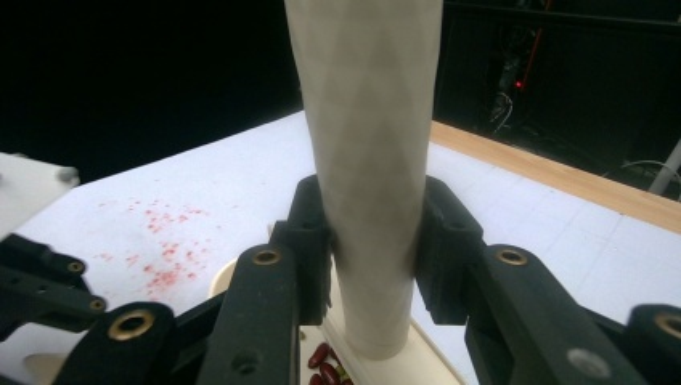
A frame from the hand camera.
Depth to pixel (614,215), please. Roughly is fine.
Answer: I'd estimate 12 inches.
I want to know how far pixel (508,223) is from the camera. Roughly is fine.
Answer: The camera is 12 inches from pixel (508,223).
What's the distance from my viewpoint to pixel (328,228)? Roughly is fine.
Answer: Close to 3 inches.
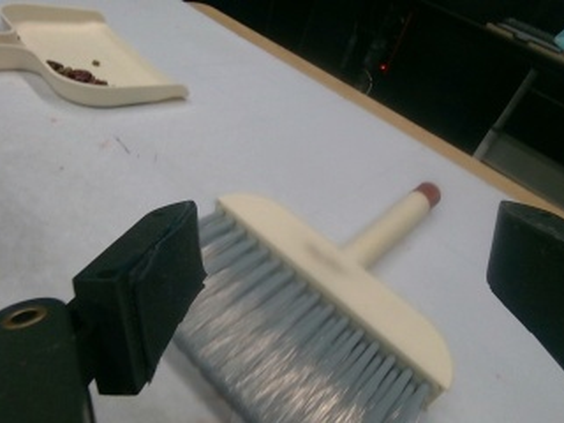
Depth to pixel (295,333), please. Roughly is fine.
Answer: I'd estimate 7 inches.
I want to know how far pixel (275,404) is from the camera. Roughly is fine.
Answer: The camera is 6 inches from pixel (275,404).
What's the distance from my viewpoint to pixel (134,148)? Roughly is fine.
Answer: Close to 11 inches.
